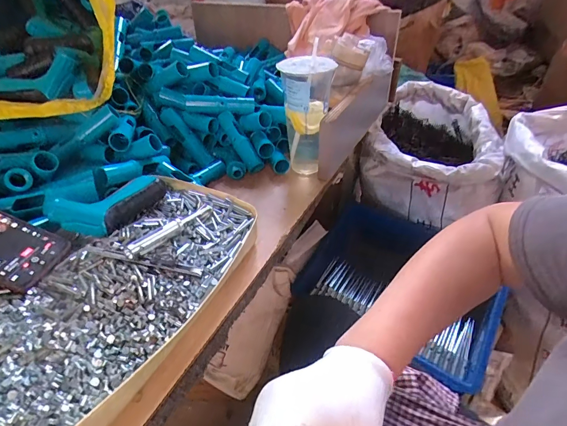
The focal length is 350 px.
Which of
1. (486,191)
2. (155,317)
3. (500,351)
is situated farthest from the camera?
(500,351)

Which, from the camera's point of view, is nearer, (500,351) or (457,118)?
(500,351)

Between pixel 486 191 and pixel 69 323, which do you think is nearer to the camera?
pixel 69 323

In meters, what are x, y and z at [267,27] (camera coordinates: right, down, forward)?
(-0.042, -0.484, 0.918)

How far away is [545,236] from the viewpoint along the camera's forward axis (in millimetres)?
282

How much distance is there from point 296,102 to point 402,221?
0.381 meters

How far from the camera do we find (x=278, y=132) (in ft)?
2.195

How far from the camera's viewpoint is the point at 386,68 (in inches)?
31.73

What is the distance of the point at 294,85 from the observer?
0.529m

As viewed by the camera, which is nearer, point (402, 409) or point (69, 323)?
point (69, 323)

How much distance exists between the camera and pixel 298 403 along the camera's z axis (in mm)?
228

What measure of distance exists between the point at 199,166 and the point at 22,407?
437mm

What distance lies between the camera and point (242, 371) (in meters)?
0.729

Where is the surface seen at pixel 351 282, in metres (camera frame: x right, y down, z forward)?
(0.146, 0.149, 0.756)

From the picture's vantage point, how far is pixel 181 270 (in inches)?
15.48

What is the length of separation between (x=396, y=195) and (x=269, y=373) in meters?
0.557

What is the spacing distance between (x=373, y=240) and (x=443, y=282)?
0.476 m

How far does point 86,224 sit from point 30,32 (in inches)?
16.23

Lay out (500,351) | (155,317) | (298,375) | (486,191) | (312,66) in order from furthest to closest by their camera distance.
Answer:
(500,351), (486,191), (312,66), (155,317), (298,375)

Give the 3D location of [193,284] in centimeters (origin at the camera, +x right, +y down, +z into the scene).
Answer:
(-9.9, 7.8, 38.5)

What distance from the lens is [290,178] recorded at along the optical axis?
629mm

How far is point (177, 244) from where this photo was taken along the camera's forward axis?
1.421ft

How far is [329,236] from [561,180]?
42.8 centimetres
